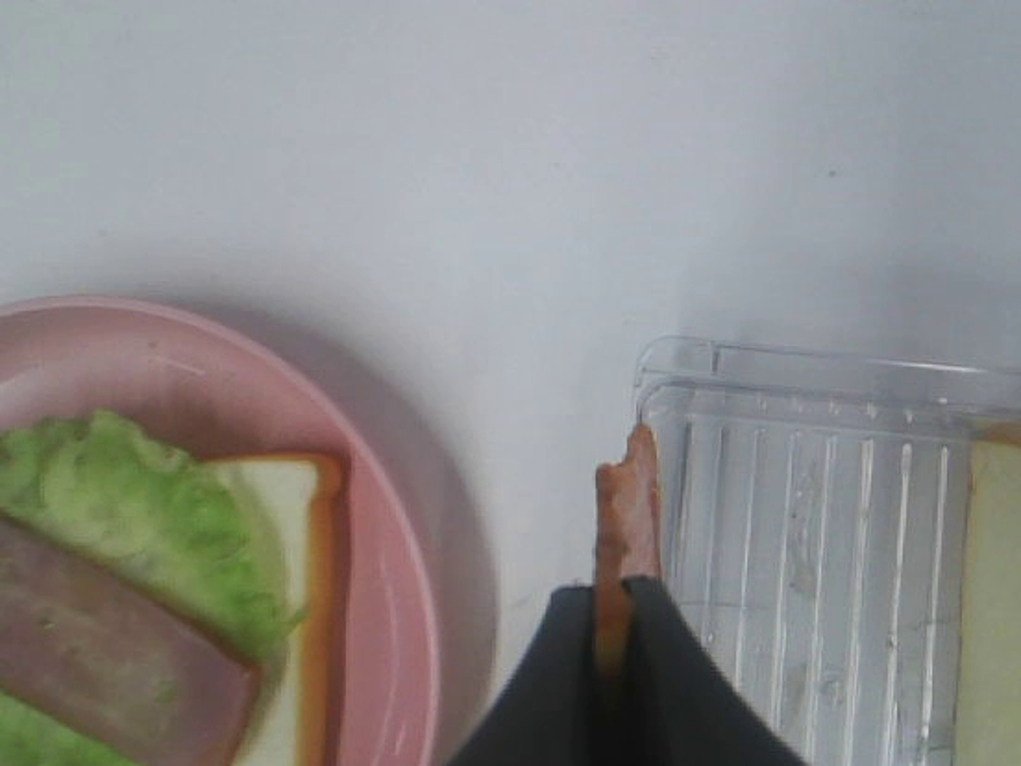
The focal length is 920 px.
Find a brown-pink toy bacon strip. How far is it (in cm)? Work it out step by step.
Position in the image: (100, 657)
Edges: (67, 725), (141, 595)
Apparent span = √((141 - 67)² + (725 - 595)²) = 150 px
Physical span ≈ 4.0 cm
Depth = focal length × physical span / apparent span = 920 × 4.0 / 150 = 24.5 cm
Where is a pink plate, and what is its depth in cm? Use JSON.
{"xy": [208, 389], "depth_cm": 28.8}
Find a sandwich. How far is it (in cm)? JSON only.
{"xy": [171, 605], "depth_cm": 26.0}
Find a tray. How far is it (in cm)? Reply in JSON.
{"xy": [816, 480], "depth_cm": 28.8}
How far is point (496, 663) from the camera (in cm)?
28.8
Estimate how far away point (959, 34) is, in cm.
28.5
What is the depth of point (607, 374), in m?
0.287
